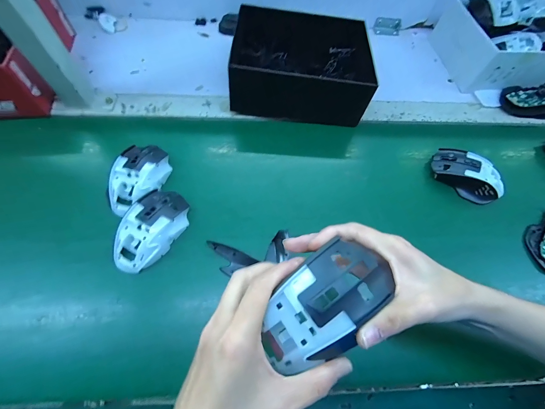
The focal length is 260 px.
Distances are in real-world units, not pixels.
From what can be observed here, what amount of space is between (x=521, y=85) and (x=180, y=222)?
686 millimetres

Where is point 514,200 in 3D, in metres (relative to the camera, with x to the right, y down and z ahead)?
(0.389, -0.006, 0.413)

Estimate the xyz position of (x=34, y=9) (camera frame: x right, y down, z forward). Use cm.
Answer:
(-30.3, -24.8, 32.7)

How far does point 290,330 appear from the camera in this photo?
17.8cm

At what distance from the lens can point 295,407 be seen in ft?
0.526

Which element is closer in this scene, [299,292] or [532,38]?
[299,292]

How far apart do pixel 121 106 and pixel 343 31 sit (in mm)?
429

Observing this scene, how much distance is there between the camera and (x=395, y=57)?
59.3cm

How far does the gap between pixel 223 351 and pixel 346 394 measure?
0.687 ft

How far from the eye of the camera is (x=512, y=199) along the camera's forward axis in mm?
412

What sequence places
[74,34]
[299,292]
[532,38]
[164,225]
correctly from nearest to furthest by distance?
[299,292]
[164,225]
[532,38]
[74,34]

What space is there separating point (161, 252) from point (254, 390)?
226 mm

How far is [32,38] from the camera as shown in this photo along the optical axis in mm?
330

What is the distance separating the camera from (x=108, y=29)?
1.767 ft

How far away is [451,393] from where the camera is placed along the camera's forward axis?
29.5cm

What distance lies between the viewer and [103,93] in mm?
455

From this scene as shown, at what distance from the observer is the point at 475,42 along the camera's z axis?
1.595 ft

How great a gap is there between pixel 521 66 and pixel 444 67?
0.131m

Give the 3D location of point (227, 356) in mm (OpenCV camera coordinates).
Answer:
(-28, 93, 157)

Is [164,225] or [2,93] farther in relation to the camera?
[2,93]

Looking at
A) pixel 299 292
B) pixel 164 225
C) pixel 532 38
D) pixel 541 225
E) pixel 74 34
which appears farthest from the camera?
pixel 74 34

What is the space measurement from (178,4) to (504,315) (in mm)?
791

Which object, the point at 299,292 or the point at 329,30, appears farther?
the point at 329,30
